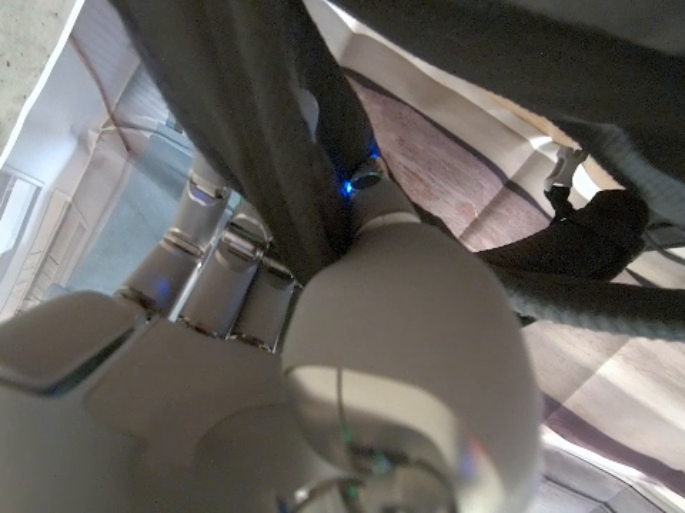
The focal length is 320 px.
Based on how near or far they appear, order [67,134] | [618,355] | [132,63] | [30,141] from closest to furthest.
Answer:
[30,141]
[67,134]
[132,63]
[618,355]

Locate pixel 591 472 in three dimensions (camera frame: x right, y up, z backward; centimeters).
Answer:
(36.5, -30.1, -53.8)

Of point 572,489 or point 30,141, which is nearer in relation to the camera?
point 30,141

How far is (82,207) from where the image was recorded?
0.412m

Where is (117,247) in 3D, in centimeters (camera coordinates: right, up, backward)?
(-32.7, 1.3, -41.3)

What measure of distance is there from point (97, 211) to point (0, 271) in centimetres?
14.4

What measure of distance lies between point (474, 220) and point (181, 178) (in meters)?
0.379

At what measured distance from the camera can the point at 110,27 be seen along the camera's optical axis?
325 mm

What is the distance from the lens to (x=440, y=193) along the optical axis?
387 mm

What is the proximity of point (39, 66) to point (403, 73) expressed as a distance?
0.517 metres

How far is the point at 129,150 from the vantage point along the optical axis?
40.6 cm

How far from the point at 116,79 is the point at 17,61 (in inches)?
6.26

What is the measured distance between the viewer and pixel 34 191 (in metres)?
0.352

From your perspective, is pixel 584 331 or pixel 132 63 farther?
pixel 584 331

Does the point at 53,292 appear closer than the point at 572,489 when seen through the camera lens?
Yes

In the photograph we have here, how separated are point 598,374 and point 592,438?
0.087m

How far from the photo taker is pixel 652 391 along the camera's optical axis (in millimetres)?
454

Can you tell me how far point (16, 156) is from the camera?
11.85 inches

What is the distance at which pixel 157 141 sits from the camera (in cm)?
40.3

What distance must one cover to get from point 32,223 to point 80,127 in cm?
14.3

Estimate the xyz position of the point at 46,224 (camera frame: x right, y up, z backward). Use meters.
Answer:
(-0.430, 0.044, -0.397)

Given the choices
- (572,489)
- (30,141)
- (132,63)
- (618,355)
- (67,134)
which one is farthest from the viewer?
(572,489)

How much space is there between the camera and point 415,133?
37.7 cm
